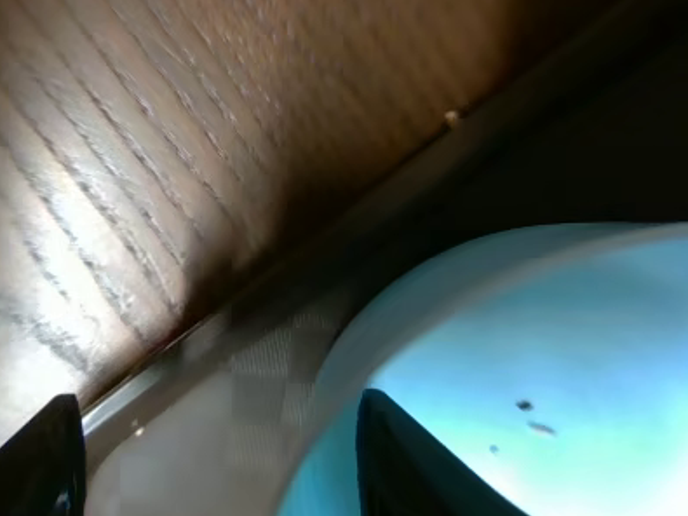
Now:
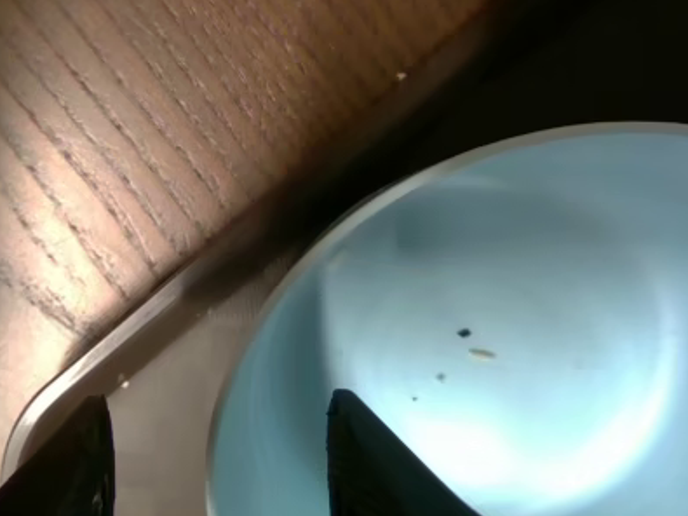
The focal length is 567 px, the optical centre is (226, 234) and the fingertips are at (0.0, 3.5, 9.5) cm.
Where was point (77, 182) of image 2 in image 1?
[95, 216]
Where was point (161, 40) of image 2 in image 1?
[191, 69]
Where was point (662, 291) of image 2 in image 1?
out of view
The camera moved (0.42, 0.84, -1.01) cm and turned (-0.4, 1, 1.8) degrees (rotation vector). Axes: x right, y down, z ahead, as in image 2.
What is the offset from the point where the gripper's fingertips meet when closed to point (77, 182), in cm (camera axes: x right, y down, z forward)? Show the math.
Same point in image 1: (95, 216)
Lens distortion: small
Corrected for the turn = (95, 216) rotated by (0.4, -1, -1.8) degrees = (84, 216)
Parallax in y = 216 - 182 = 34 px
Pixels from centre = 216 - 234 = -18 px
Depth = (focal length * move down - pixels from centre * move ahead) / parallax = (567 * 0.84 - (-18) * (-1.01)) / 34 = (476.28 - 18.18) / 34 = 458.1 / 34 = 13.5 cm
Right of the camera = (x - centre x) * depth / focal length = (77 - 226) * 13.5 / 567 = -3.5 cm
Down from the camera = (y - centre y) * depth / focal length = (182 - 234) * 13.5 / 567 = -1.2 cm
Offset = (right, down, depth) - fingertips = (-3.5, -1.2, 13.5) - (0.0, 3.5, 9.5) = (-3.5, -4.7, 4.0) cm
If I closed now, would that point be between the fingertips? no
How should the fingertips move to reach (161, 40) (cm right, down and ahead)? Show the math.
Same point in image 1: (191, 69)
Lens distortion: small
Corrected for the turn = (191, 69) rotated by (0.4, -1, -1.8) degrees = (176, 66)
Parallax in y = 66 - 40 = 26 px
Pixels from centre = 66 - 234 = -168 px
Depth = (focal length * move down - pixels from centre * move ahead) / parallax = (567 * 0.84 - (-168) * (-1.01)) / 26 = (476.28 - 169.68) / 26 = 306.6 / 26 = 11.8 cm
Right of the camera = (x - centre x) * depth / focal length = (161 - 226) * 11.8 / 567 = -1.4 cm
Down from the camera = (y - centre y) * depth / focal length = (40 - 234) * 11.8 / 567 = -4.0 cm
Offset = (right, down, depth) - fingertips = (-1.4, -4.0, 11.8) - (0.0, 3.5, 9.5) = (-1.4, -7.5, 2.3) cm
If I closed now, would that point be between the fingertips? no
